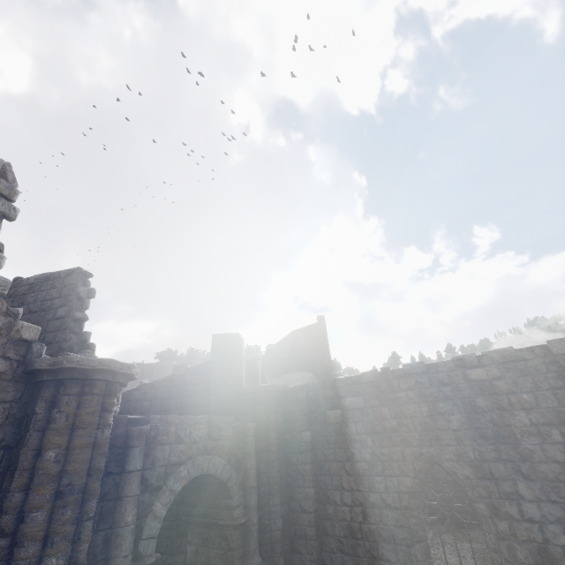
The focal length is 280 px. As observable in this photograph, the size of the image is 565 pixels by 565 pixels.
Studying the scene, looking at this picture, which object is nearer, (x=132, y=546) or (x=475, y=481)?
(x=132, y=546)

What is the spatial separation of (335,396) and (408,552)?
4.66m

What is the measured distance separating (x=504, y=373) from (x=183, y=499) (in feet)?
39.4

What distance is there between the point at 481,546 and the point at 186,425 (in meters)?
14.0

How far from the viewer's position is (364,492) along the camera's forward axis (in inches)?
365

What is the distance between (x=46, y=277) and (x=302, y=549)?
13142 mm

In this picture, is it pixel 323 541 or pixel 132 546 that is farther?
pixel 323 541

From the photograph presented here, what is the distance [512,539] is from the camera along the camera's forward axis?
7.04m

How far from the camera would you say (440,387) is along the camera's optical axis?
905cm

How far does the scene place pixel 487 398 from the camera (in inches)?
326

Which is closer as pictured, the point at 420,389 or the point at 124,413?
the point at 420,389

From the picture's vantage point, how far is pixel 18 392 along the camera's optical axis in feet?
19.7

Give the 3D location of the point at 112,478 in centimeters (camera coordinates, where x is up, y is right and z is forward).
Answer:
(-450, -389, 647)

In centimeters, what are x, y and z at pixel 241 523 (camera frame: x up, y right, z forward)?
(-761, -129, 891)

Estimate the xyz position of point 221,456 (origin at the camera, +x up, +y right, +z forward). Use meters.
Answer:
(-5.64, -1.98, 9.13)

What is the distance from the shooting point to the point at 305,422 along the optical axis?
36.4 ft

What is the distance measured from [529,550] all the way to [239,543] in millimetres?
7703

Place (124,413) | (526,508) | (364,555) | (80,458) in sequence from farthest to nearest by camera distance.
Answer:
(124,413), (364,555), (526,508), (80,458)

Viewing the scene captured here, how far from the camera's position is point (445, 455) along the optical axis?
8.38 metres

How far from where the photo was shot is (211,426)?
9219 millimetres

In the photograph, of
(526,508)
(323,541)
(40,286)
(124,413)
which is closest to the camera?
(526,508)

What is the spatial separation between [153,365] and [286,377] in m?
21.3

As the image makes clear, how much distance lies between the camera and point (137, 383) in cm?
4284
